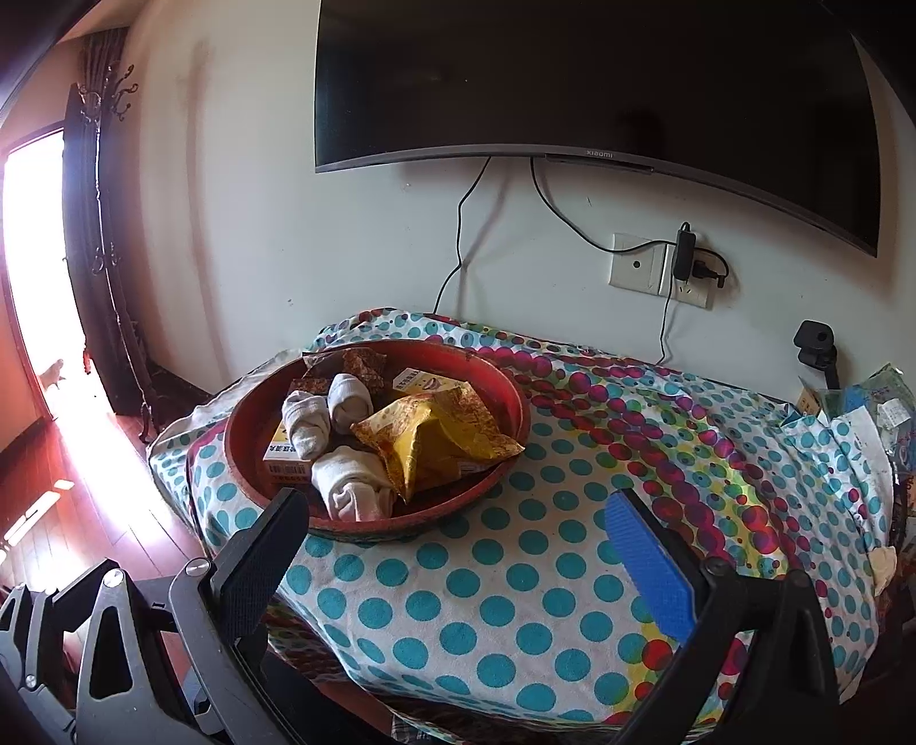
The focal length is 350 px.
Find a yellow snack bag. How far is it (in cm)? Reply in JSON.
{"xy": [435, 436], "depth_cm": 28.3}
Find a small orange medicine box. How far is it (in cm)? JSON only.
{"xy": [284, 459], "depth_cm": 28.8}
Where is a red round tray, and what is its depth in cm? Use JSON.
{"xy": [510, 396], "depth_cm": 39.5}
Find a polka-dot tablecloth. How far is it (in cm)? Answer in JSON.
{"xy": [487, 602], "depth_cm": 21.4}
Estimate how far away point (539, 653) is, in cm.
17.8
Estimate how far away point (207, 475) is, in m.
0.300
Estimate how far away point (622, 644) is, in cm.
17.4
